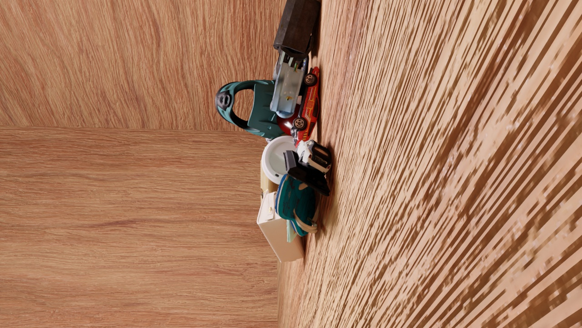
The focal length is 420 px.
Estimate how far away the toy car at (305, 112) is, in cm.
98.2
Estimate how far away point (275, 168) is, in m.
1.338
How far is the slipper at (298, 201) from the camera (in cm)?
87.7
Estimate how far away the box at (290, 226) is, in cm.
98.5
